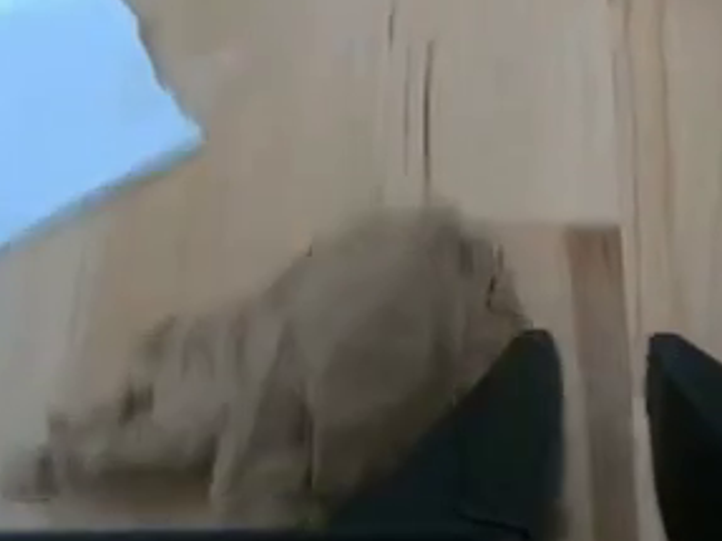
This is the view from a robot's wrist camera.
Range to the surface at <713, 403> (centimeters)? 7.7
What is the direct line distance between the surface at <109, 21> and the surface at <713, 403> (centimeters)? 13.3
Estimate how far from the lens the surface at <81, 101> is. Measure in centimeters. 15.8
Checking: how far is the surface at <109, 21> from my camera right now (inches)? 6.4
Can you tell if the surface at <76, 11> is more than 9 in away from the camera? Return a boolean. False
